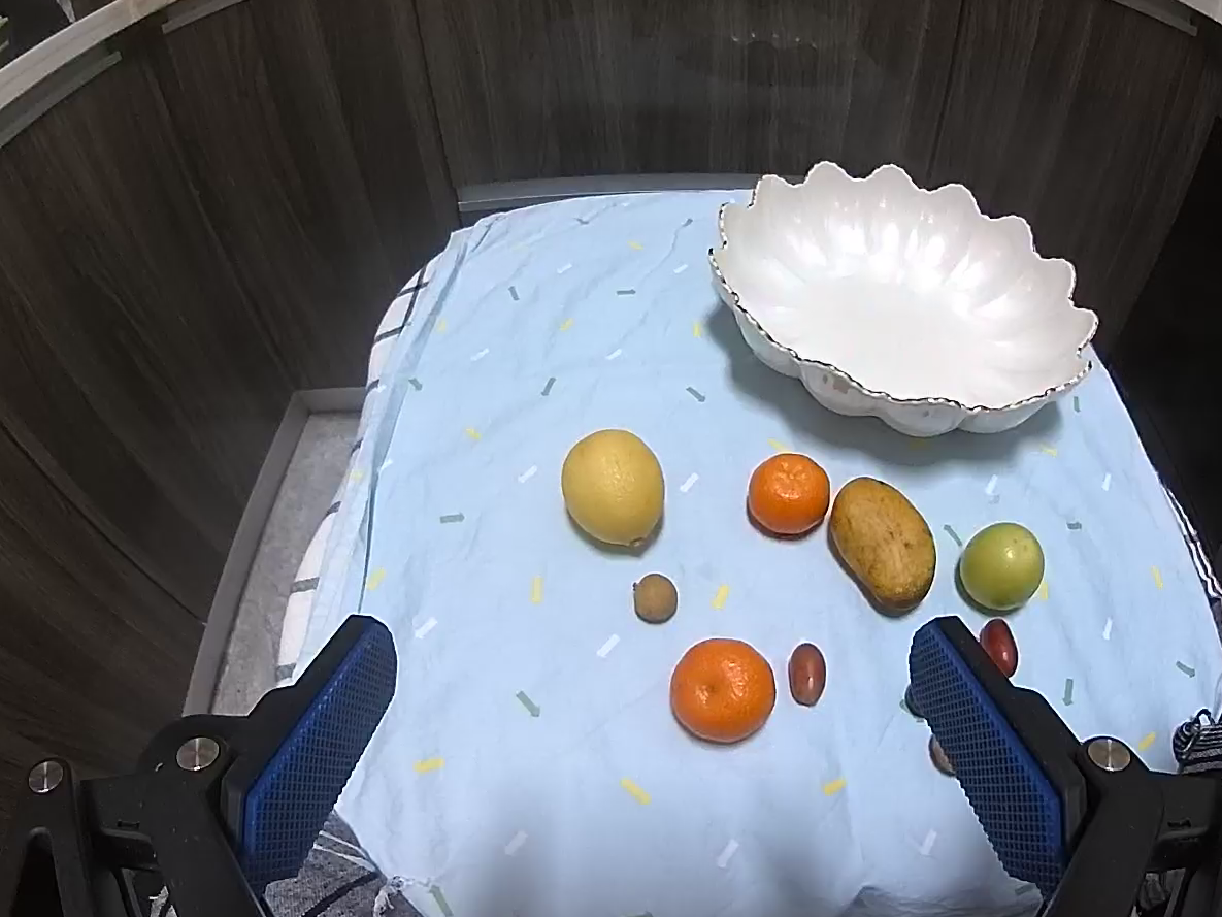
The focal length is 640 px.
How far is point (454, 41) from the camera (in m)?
0.559
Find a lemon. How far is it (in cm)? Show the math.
Location: (611, 472)
Edge pixels: (612, 429), (612, 544)
Size in pixels = 544 - 429 = 115 px
True size: about 5.9 cm
Distance from the camera = focal length * true size / size in pixels = 640 * 5.9 / 115 = 32.8 cm
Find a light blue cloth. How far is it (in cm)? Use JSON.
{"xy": [583, 846], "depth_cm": 24.0}
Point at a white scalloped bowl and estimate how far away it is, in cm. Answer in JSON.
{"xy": [915, 309], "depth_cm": 46.1}
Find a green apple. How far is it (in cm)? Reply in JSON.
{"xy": [1000, 570], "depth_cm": 28.7}
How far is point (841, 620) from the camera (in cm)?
31.0
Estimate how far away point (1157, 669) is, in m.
0.265
